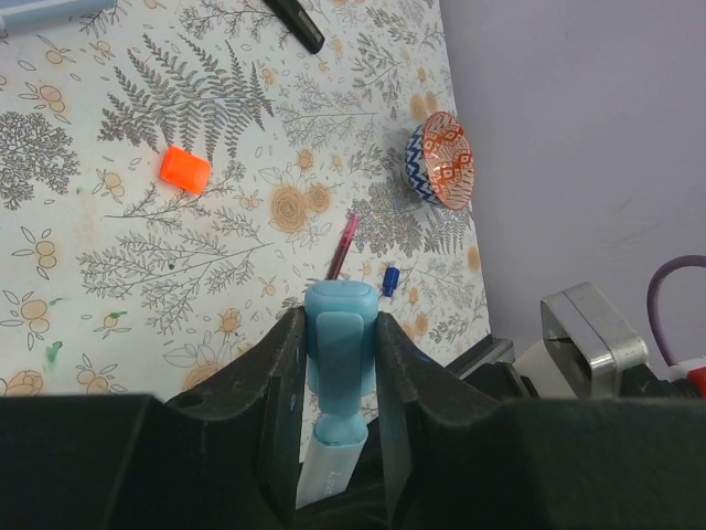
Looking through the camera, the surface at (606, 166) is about 58.4 centimetres away.
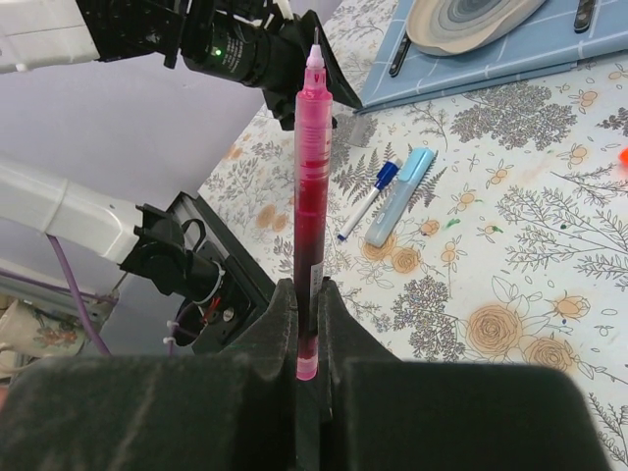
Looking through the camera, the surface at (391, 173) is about 43.3 centimetres away.
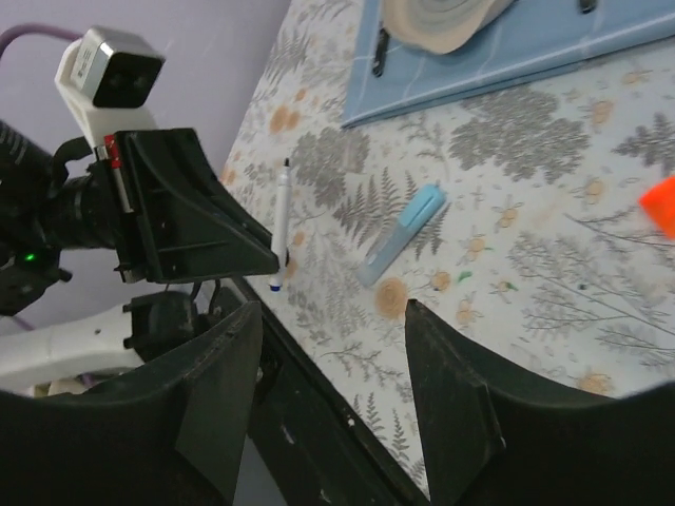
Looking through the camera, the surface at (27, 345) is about 45.1 centimetres away.
